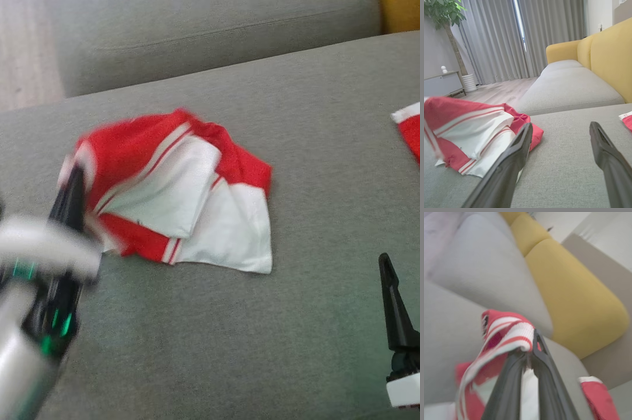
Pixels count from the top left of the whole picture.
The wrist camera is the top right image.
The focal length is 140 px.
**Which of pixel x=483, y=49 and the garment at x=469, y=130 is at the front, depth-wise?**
The garment at x=469, y=130.

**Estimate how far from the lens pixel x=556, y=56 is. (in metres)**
2.681 metres.

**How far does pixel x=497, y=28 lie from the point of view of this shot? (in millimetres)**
3639 millimetres.

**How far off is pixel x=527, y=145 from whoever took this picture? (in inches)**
3.7 inches.

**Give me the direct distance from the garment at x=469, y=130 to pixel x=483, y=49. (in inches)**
154.7 inches.

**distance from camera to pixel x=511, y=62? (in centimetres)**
382.5 centimetres.

